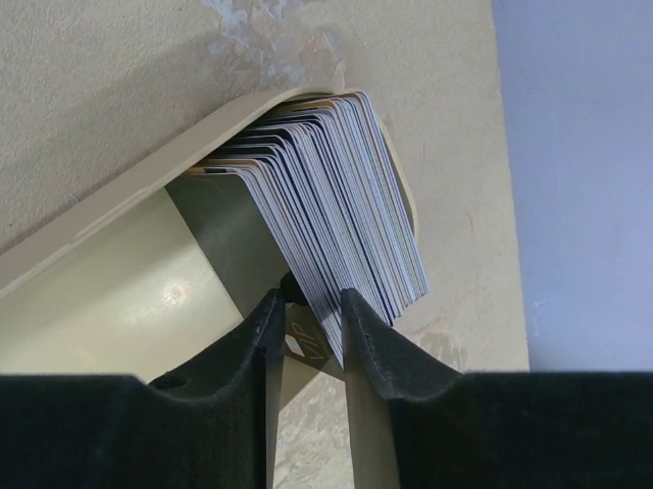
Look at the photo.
| the spot at x=531, y=164 depth | 31.3 cm |
| farther of the spot at x=277, y=119 and the spot at x=640, y=173 | The spot at x=640, y=173 |
| the spot at x=78, y=23 depth value | 14.0 cm |
